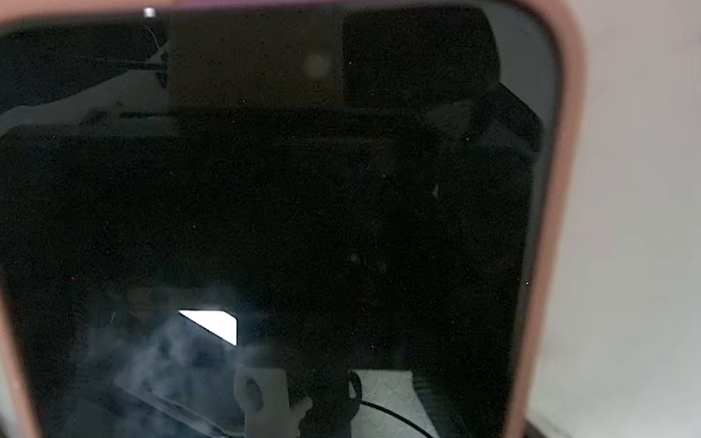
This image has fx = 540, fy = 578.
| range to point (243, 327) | 2.7 inches |
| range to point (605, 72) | 2.7 inches |
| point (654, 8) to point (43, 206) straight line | 2.8 inches |
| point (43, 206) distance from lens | 2.2 inches |
